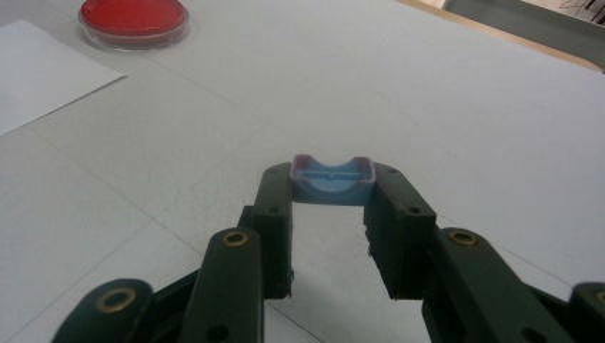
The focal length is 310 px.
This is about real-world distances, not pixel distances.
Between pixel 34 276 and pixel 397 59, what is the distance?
0.292 meters

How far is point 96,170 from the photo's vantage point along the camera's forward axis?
158mm

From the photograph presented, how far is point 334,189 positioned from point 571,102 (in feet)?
1.035

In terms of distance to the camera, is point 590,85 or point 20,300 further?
point 590,85

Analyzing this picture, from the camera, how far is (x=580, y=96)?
0.287 meters

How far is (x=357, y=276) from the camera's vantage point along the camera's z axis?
141 millimetres

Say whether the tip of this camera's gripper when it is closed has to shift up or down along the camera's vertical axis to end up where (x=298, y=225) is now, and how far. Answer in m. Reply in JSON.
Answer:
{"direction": "down", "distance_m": 0.018}

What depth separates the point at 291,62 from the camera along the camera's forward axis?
254mm

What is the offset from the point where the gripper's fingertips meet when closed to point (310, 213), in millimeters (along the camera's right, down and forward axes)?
(-4, 13, 47)

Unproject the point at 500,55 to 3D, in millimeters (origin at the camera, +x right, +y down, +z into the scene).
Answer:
(211, -124, 325)

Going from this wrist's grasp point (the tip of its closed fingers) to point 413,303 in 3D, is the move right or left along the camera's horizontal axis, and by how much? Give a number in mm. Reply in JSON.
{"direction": "right", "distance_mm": 40}

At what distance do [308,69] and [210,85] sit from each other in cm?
8.1

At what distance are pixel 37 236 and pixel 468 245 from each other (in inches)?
6.41

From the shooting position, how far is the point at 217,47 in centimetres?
25.2

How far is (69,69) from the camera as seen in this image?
0.207 meters

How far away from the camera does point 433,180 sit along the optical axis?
18.8cm

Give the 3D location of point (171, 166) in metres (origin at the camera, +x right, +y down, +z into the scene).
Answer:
(-0.070, -0.003, 0.167)

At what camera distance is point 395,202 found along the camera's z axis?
2.98 inches

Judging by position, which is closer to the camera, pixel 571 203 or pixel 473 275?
pixel 473 275

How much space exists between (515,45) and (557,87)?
85 mm

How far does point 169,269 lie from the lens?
0.131 m

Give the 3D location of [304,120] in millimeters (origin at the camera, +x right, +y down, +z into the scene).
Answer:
(2, -34, 208)

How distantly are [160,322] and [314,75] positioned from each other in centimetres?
21.8

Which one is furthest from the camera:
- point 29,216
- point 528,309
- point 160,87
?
point 160,87

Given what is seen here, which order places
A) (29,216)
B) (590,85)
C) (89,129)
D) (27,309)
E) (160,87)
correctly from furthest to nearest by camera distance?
(590,85) → (160,87) → (89,129) → (29,216) → (27,309)

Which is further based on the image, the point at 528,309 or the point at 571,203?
the point at 571,203

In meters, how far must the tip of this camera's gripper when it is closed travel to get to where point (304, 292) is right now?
0.048
